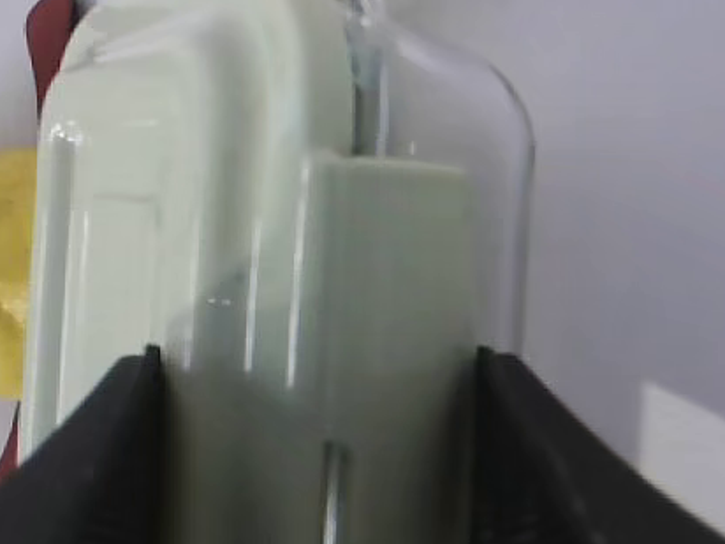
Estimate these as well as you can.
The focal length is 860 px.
**Question:** Give the depth of point column 375, row 143 relative to the camera. (Unit: metres) Just the number.
**Answer:** 0.104

**Question:** Give the depth of the rectangular lunch box at column 285, row 273 relative to the camera. (Unit: metres) Just the number.
**Answer:** 0.098

**Question:** Give the depth of point column 398, row 254 relative to the camera. (Unit: metres) Just the number.
**Answer:** 0.100

